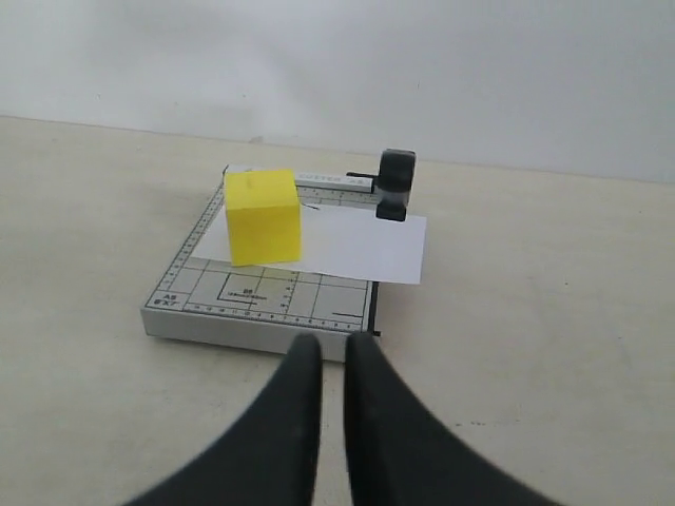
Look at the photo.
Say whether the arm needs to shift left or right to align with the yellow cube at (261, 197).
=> left
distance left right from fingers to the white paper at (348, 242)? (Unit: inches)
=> 0.6in right
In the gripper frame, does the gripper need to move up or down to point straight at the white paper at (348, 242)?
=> down
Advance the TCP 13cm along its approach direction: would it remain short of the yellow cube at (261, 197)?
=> yes
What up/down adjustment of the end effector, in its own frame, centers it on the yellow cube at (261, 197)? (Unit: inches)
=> 2.0in down
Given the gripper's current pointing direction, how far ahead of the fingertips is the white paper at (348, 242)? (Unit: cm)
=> about 34.2cm
